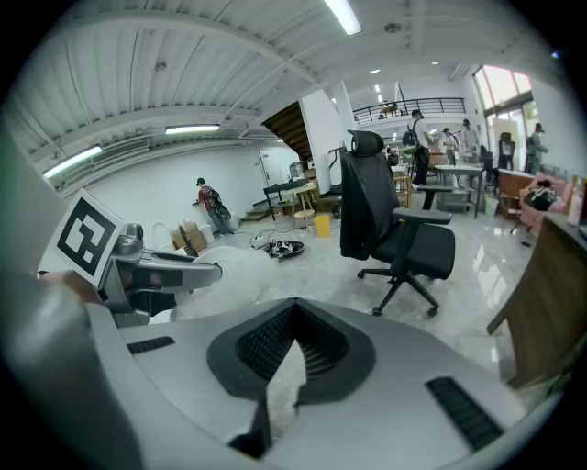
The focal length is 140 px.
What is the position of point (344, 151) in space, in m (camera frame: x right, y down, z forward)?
(1.041, -1.676, 2.563)

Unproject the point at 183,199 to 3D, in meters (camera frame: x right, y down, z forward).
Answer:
(-2.834, -0.819, 2.971)

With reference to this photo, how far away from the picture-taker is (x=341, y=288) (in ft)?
3.533

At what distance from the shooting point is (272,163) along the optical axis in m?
5.206

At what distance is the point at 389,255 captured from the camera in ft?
2.224

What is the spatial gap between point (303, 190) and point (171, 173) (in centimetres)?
338.5

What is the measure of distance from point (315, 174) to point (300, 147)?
1.672 m

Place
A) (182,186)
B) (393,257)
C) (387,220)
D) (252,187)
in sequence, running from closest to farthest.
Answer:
1. (393,257)
2. (387,220)
3. (182,186)
4. (252,187)

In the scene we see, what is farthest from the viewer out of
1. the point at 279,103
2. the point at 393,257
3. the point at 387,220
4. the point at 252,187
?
the point at 252,187

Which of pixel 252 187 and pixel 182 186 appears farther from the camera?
pixel 252 187

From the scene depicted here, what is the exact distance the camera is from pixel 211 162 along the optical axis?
3439 mm

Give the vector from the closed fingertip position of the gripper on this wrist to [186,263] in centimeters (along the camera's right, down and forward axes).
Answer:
(-11.0, -1.8, 2.1)

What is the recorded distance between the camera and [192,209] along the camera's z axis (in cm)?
315.4

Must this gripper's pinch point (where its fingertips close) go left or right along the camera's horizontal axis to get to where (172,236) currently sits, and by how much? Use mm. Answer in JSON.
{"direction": "left", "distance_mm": 2569}

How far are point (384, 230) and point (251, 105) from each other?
142.96 inches

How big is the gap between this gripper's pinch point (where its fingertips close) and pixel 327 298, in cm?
107.2

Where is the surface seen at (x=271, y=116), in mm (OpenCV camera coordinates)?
(-562, -2901, 2877)

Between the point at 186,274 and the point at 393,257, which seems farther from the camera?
the point at 393,257

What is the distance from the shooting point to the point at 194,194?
319.0 centimetres

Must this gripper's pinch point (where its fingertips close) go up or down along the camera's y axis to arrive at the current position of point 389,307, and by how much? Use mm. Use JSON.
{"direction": "down", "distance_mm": 484}

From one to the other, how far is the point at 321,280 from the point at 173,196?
12.587 ft

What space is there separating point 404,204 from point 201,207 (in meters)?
4.542

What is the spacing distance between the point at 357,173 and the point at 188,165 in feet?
13.674

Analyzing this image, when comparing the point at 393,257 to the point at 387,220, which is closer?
the point at 393,257

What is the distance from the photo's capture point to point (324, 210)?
9.886 ft

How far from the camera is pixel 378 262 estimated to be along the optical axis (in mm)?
1218

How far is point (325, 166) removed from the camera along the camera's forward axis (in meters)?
3.027
